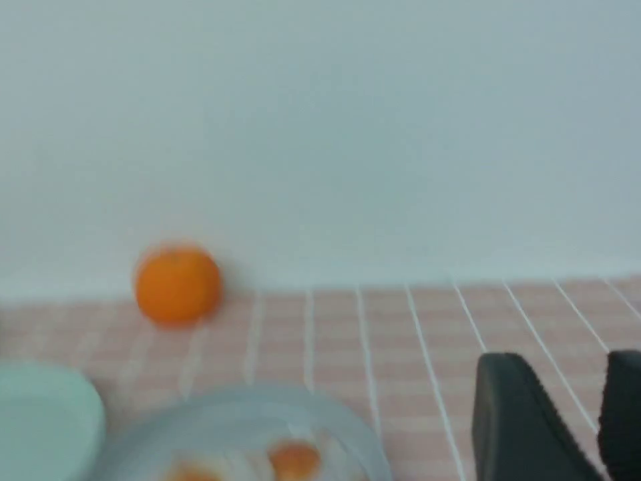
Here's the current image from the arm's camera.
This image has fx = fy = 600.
- I'd like the distance from the camera to the point at (21,365).
- 476 mm
- Please give distance of the point at (202,428) from the point at (205,95).
- 272 mm
- Depth estimate for the point at (497,457), please.
- 81 mm
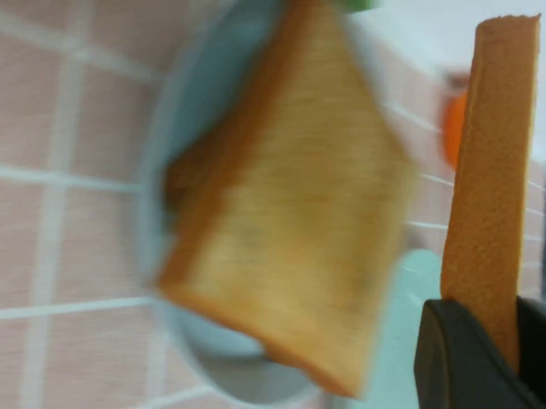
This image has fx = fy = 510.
- I'd like the distance from the camera to the point at (227,81).
- 237 mm
- Please give distance of the point at (9,350) from the point at (33,194).
- 48 mm
- Depth estimate for the point at (141,342), please.
- 197 mm
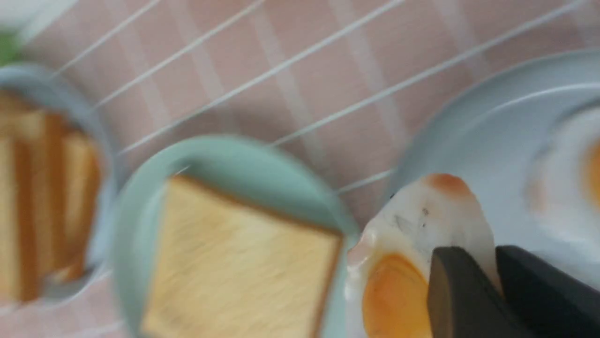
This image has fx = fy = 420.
- I'd like the distance from the camera to the point at (568,89).
- 184 mm
- Please give distance of the point at (44,27) from the point at (549,175).
- 344 mm
- Depth estimate for the point at (528,292), please.
- 90 mm
